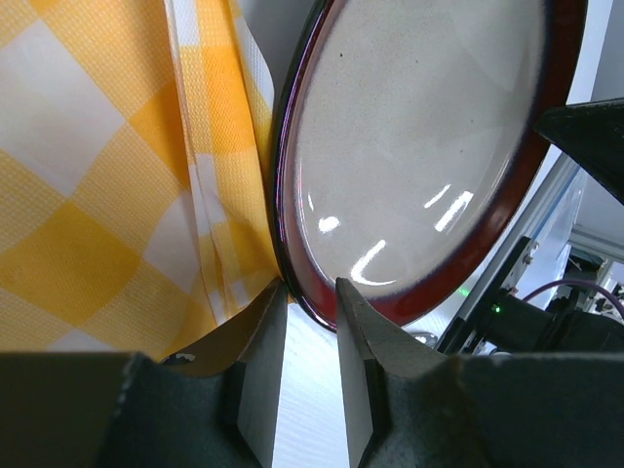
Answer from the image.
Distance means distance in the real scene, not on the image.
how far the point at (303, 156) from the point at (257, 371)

About 8.1 cm, straight-line.

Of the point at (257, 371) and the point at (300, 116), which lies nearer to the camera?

The point at (257, 371) is in front.

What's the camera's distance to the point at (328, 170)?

The camera is 14.7 cm from the point at (328, 170).

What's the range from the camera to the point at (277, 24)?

It's about 11.3 cm away.

